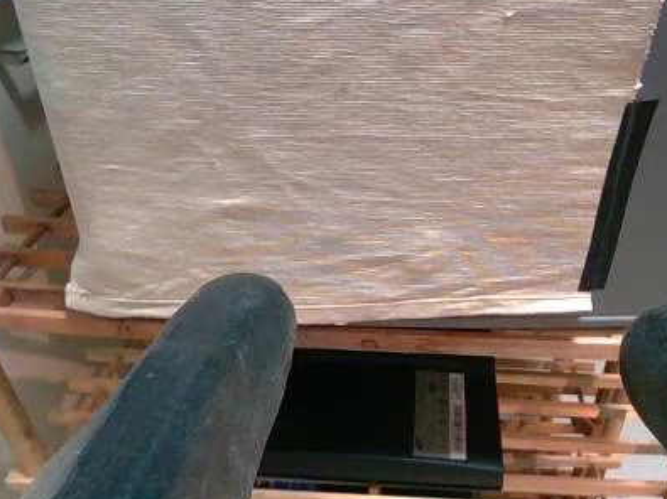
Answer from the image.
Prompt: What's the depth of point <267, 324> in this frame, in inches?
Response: About 3.6 in.

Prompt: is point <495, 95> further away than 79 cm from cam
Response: Nope

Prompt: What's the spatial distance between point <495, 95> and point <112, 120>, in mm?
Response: approx 205 mm

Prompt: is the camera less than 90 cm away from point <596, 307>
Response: Yep

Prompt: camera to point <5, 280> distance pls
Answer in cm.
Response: The depth is 52.0 cm.

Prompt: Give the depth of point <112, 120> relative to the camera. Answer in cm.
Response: The depth is 38.4 cm.

